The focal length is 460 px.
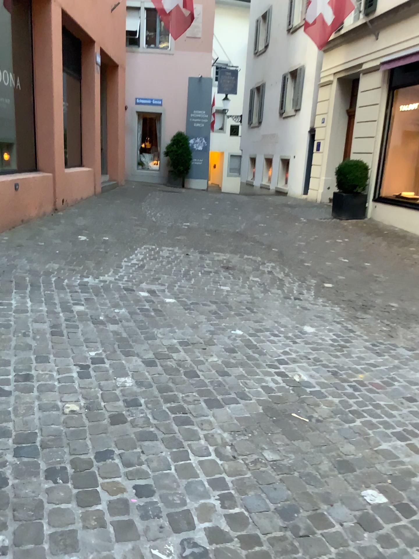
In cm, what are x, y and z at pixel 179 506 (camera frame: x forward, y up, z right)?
(167, -84, -11)

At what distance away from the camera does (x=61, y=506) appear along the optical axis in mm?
1576

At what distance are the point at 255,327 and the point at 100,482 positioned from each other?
6.98ft

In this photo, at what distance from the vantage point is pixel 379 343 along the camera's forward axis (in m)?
3.74

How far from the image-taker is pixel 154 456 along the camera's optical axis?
193 cm

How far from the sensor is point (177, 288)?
4.38 metres

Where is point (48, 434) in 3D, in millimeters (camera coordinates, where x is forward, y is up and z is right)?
(1945, -674, -672)

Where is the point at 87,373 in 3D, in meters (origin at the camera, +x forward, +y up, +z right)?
(2.51, -0.54, -0.66)

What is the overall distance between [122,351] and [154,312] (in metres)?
0.82

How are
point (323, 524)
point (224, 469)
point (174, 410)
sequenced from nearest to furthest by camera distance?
point (323, 524)
point (224, 469)
point (174, 410)

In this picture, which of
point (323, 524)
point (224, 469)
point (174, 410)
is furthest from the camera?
point (174, 410)

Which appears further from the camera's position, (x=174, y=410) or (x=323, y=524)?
(x=174, y=410)

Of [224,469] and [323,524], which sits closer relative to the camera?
[323,524]

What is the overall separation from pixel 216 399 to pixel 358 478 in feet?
2.61

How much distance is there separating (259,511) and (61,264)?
3427mm

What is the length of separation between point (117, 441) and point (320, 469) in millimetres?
886

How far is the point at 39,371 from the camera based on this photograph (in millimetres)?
2453

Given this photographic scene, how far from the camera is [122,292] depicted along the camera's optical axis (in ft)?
13.1

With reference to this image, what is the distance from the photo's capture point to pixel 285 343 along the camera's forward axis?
3467 millimetres

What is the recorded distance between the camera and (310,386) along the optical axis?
111 inches

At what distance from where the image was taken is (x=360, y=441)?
7.53 ft

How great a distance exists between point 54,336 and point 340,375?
185 centimetres
